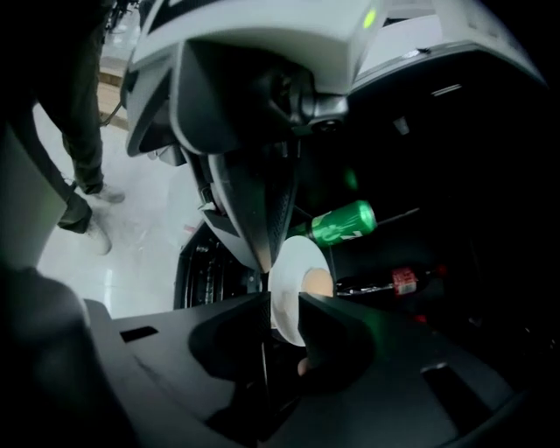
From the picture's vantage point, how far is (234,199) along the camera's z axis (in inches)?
3.13

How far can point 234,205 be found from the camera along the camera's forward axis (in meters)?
0.081

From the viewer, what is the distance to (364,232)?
19.4 centimetres
